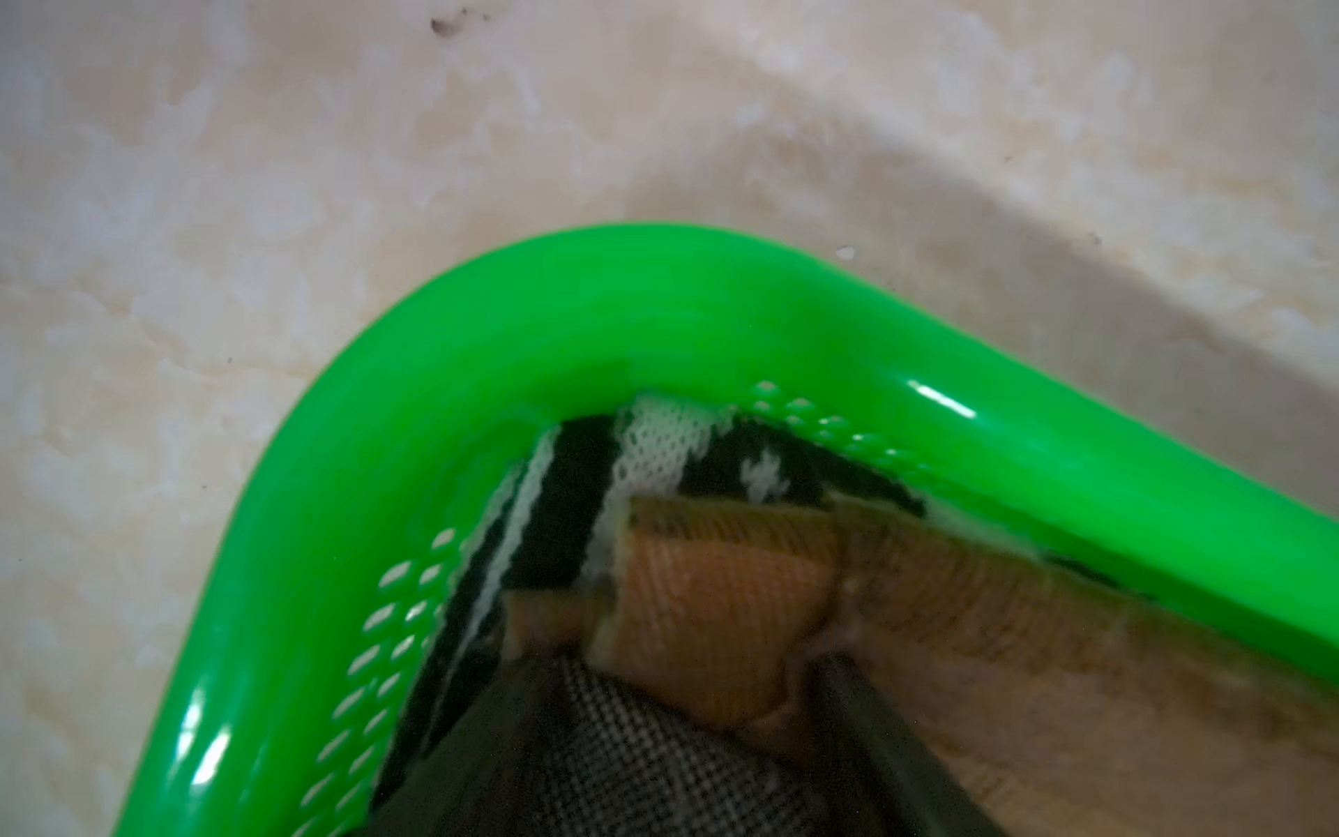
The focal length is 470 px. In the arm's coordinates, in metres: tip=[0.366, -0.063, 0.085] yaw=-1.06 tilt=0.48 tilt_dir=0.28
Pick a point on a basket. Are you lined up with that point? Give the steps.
Basket: pixel (651, 305)
Spot straight below the gripper: (650, 566)
Error right in the picture ≈ -0.005 m
Error up in the picture ≈ 0.066 m
Picture right, in the arm's axes = (cos(yaw), sin(yaw)) = (cos(-1.06), sin(-1.06)) = (0.489, -0.872)
Picture up, in the arm's axes = (-sin(yaw), cos(yaw)) = (0.872, 0.489)
Move = error right · picture right + error up · picture up = -0.005 · (0.489, -0.872) + 0.066 · (0.872, 0.489) = (0.055, 0.037) m
Goal = tip + move = (0.366, -0.063) + (0.055, 0.037) = (0.421, -0.026) m
Length of the move = √(0.055² + 0.037²) = 0.066 m
Lined up (within 0.02 m)? 0.066 ≥ 0.02, so no
